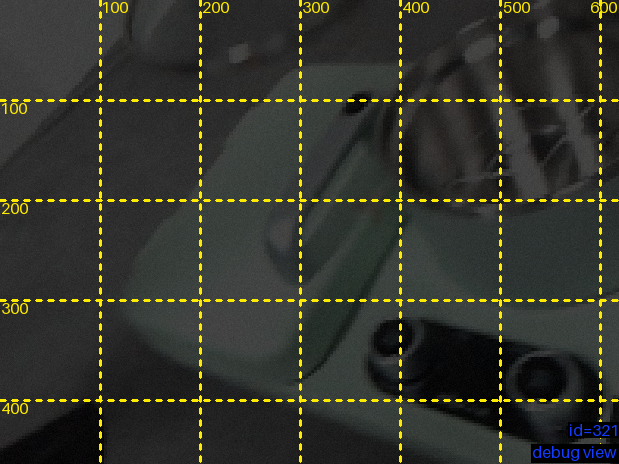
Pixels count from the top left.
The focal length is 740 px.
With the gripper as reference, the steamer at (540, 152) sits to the right.
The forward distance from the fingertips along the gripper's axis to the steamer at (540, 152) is 29.7 cm.
